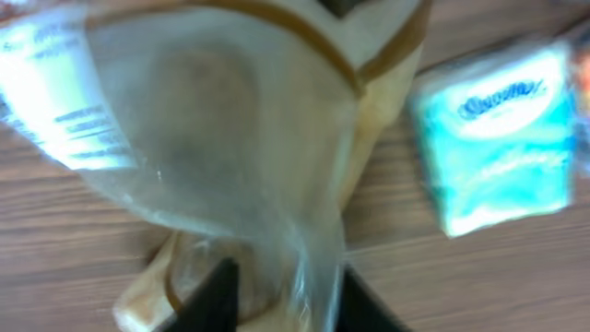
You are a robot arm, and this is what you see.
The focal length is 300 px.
(1) What lateral offset do the fingertips have to make up to be aligned with the Kleenex tissue pack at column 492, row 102? Use a full sentence.
Solution: I need to move sideways to line up with the Kleenex tissue pack, and the move is 7.4 cm to the right.
(2) From this vantage point, how far off is the Kleenex tissue pack? Use a full sentence.
Solution: Relative to the camera, the Kleenex tissue pack sits at a depth of 10.9 cm.
